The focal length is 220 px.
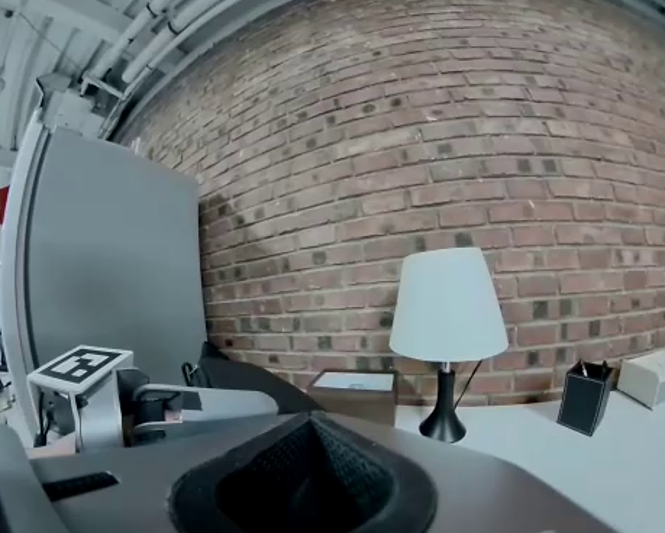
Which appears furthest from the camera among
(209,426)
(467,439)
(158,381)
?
(158,381)

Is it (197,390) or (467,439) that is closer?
(197,390)

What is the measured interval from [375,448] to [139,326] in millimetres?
638

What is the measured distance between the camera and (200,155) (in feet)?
2.689

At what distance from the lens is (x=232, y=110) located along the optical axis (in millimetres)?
781

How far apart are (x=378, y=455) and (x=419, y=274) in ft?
1.084

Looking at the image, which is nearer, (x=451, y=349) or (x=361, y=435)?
(x=361, y=435)

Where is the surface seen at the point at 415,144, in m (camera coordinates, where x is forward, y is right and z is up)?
(0.552, 0.221, 0.330)

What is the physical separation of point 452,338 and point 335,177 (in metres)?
0.506

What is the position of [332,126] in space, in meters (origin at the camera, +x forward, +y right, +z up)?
(0.632, 0.006, 0.427)

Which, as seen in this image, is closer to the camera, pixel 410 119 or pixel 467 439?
pixel 467 439

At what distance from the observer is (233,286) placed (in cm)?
70.3

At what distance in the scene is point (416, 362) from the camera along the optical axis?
0.504 meters

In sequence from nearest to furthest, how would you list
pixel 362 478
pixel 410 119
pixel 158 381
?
1. pixel 362 478
2. pixel 158 381
3. pixel 410 119

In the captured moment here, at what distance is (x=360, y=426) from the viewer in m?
0.084

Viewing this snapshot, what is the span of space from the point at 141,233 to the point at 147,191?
5.16 inches

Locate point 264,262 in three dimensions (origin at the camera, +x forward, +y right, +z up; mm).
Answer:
(667, -212, 15)

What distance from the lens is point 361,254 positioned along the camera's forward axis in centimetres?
57.4

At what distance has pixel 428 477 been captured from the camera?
0.044 meters

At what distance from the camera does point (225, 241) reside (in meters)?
0.729

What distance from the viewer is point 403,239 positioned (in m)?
0.544

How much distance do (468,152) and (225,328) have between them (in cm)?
91.7

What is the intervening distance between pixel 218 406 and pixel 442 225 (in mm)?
565
